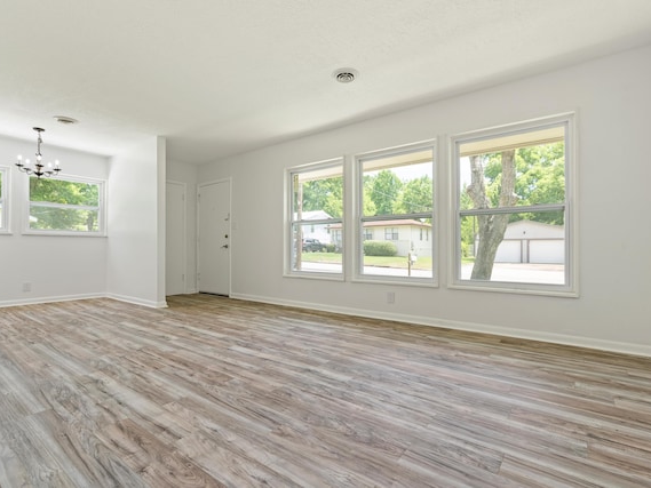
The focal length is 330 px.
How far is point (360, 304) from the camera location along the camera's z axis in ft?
14.1

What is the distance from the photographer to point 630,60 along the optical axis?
266cm

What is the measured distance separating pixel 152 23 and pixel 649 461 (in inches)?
149

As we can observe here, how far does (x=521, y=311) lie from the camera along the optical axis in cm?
315

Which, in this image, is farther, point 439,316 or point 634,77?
point 439,316

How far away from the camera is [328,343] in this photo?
307 cm

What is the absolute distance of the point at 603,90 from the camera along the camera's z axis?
9.08 feet

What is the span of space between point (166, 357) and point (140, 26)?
2519 mm

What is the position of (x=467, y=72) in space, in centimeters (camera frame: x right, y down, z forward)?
(133, -160, 306)

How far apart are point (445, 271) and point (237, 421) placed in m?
2.67

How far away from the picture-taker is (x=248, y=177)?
5.69 meters

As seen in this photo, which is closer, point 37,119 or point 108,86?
point 108,86

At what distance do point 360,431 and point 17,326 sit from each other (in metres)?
4.20

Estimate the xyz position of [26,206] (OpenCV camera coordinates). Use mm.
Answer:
(-4578, -581, 5318)

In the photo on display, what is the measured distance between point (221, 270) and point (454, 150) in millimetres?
4487

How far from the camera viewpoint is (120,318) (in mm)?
4212

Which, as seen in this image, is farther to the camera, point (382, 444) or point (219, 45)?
point (219, 45)

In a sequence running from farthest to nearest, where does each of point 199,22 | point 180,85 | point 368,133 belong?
point 368,133, point 180,85, point 199,22

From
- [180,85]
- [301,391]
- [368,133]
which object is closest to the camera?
[301,391]

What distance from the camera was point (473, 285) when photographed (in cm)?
349

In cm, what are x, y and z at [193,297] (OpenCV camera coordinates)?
(-230, 95, 597)

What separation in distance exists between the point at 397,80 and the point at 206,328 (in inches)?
127

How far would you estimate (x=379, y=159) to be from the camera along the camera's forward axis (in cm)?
430
